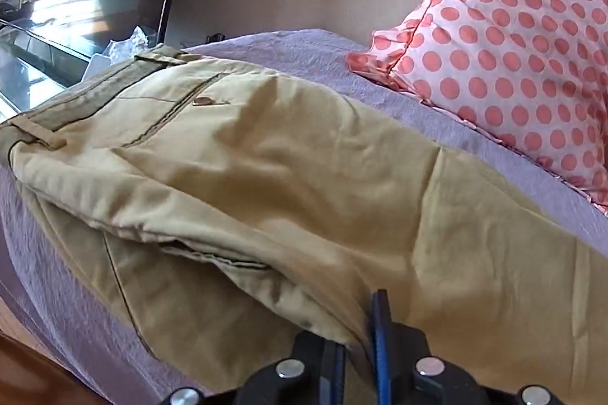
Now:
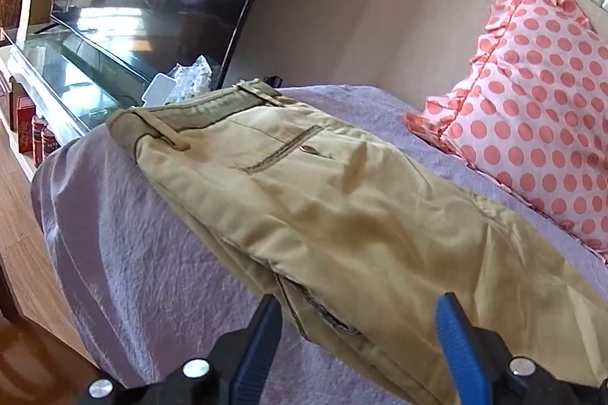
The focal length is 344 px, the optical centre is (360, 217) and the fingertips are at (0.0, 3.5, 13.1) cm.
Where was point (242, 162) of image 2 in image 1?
[121, 141]
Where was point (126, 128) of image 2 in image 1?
[2, 142]
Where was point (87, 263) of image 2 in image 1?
[9, 278]
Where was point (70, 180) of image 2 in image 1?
out of view
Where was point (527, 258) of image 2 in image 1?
[488, 206]
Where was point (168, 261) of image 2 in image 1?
[52, 272]
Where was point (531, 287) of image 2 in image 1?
[498, 232]
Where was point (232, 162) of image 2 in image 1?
[107, 143]
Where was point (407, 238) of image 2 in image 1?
[317, 197]
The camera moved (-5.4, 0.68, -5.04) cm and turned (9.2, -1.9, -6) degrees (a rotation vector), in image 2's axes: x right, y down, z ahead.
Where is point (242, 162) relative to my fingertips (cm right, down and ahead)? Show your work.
In image 1: (121, 141)
Lens distortion: too large to triangulate
Estimated depth ≈ 19.8 cm
Right of the camera ≈ -7.1 cm
Down from the camera ≈ -3.3 cm
From the fingertips = (right, down, depth) − fingertips = (-7.1, -3.3, 19.8) − (0.0, 3.5, 13.1) = (-7.1, -6.8, 6.7) cm
Would closing now pinch that exact spot? no
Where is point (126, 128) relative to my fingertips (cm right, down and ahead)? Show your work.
In image 1: (2, 142)
Lens distortion: too large to triangulate
Estimated depth ≈ 16.3 cm
Right of the camera ≈ -13.7 cm
Down from the camera ≈ -5.2 cm
From the fingertips = (right, down, depth) − fingertips = (-13.7, -5.2, 16.3) − (0.0, 3.5, 13.1) = (-13.7, -8.7, 3.2) cm
Would closing now pinch that exact spot? no
